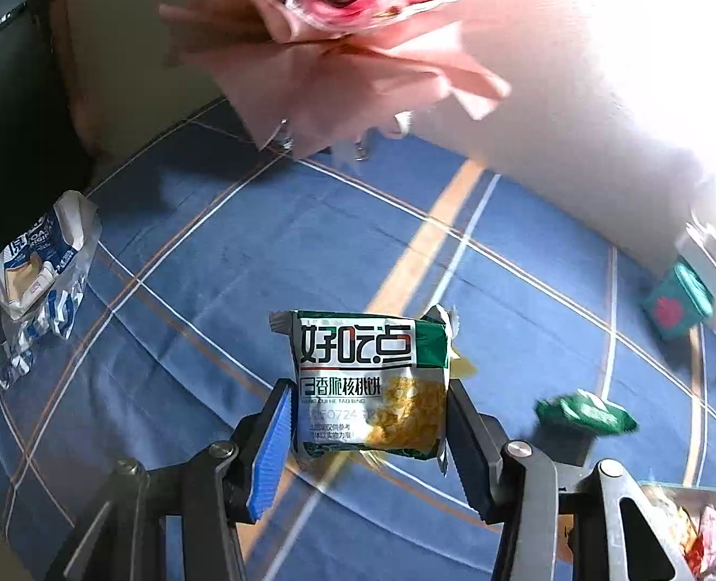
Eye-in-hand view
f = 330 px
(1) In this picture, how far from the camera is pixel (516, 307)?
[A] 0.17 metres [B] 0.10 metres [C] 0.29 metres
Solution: [C]
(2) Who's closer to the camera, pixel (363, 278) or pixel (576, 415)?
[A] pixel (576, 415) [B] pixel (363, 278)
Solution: [A]
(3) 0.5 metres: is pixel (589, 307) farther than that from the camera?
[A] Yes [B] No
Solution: [B]
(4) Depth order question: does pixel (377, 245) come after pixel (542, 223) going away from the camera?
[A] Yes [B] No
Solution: [B]
